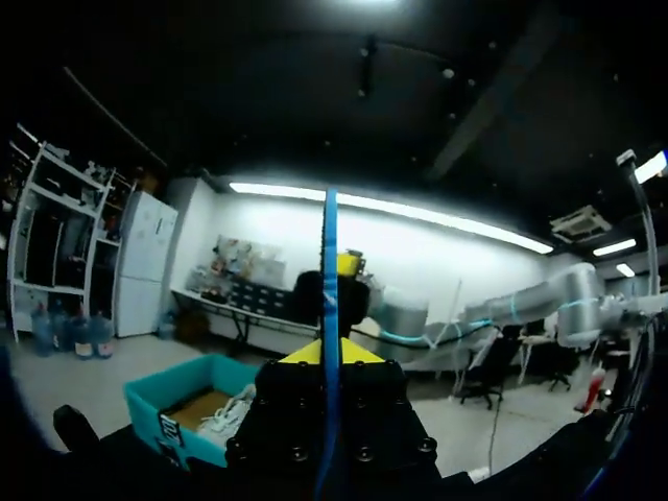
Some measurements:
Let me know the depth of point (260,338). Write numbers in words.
three hundred nine centimetres
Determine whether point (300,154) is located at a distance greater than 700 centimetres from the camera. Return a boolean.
false
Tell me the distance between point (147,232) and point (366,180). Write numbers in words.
three hundred twenty-three centimetres
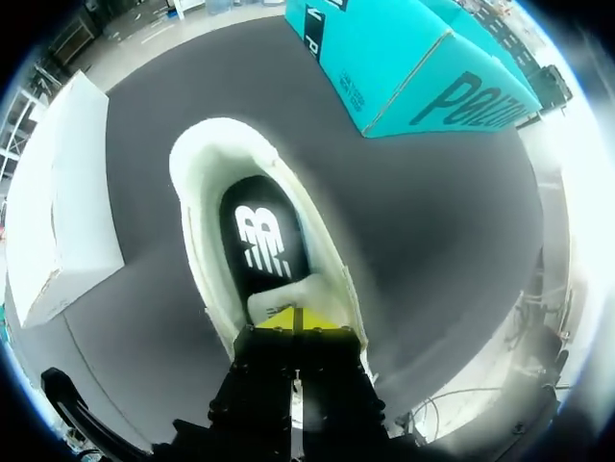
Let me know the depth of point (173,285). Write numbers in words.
seventeen centimetres
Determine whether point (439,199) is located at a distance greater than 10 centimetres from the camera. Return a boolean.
true
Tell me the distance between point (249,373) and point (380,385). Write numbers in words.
twenty-three centimetres
